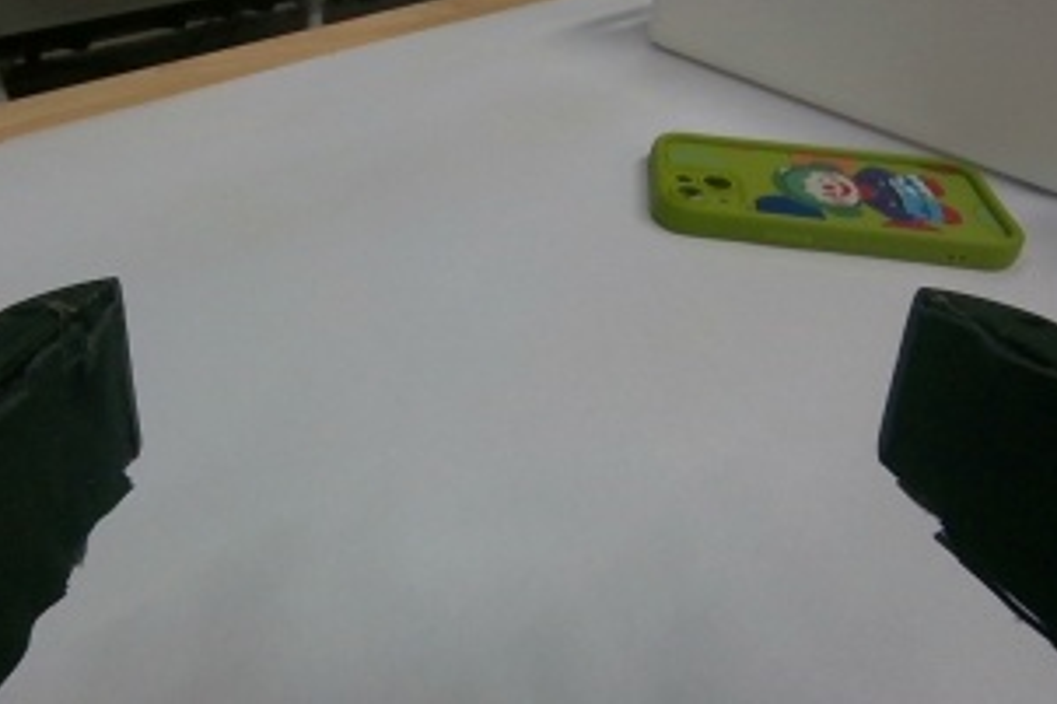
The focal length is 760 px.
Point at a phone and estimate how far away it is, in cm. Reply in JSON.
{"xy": [740, 187], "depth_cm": 34.0}
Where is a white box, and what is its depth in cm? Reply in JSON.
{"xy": [964, 29], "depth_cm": 35.6}
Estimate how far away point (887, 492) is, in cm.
22.4
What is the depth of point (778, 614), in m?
0.193
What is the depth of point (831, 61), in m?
0.411
